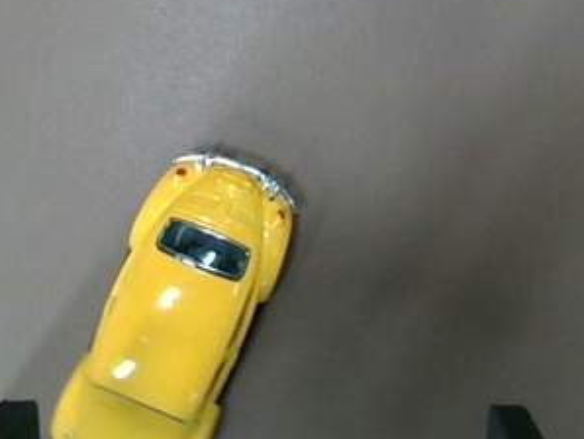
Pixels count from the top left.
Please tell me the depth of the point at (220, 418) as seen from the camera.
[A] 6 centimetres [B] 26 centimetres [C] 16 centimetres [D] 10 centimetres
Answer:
B
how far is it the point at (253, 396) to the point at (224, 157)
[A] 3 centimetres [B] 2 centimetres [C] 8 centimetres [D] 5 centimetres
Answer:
C
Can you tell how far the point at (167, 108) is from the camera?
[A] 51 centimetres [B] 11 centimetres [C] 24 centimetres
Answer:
C
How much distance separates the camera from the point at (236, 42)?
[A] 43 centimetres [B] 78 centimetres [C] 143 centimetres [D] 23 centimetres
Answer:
D
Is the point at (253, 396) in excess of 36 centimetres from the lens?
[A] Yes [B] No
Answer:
B
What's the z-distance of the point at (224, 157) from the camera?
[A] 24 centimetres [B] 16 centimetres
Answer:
A
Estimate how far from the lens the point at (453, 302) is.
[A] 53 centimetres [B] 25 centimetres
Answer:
B
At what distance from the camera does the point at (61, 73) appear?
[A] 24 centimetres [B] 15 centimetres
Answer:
A
